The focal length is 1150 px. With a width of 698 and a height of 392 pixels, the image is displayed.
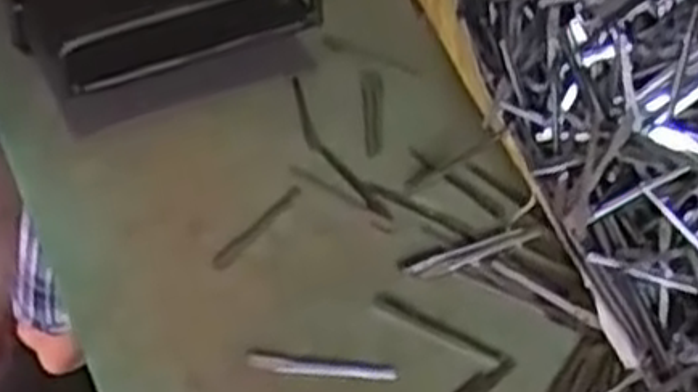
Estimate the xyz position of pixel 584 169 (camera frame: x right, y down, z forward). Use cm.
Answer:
(11.9, -1.3, 57.8)

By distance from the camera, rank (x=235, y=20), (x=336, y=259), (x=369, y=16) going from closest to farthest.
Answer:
1. (x=336, y=259)
2. (x=235, y=20)
3. (x=369, y=16)

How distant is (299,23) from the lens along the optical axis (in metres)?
0.659

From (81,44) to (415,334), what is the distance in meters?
0.235

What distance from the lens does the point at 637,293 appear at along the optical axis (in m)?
0.538

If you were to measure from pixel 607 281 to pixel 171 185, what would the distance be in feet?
0.785

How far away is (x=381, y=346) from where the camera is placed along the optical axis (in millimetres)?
540

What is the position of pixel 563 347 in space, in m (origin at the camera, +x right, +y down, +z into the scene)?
(0.102, 0.072, 0.539)

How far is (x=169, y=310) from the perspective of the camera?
1.841 feet

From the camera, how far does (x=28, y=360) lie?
1112mm

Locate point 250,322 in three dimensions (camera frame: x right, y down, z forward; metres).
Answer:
(-0.048, 0.061, 0.557)

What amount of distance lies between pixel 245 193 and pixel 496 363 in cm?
17.2

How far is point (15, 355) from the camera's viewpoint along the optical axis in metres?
1.118

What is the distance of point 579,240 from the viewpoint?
0.563 meters

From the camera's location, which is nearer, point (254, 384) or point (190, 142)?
point (254, 384)

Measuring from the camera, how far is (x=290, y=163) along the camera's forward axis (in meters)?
0.635

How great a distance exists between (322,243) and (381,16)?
19.5 cm

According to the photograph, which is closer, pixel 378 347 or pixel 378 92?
pixel 378 347

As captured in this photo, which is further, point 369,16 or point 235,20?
point 369,16

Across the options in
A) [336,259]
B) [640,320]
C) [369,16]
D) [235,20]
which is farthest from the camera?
[369,16]

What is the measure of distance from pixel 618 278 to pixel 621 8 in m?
0.145

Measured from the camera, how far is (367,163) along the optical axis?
0.641 metres

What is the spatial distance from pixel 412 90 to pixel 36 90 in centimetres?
22.2
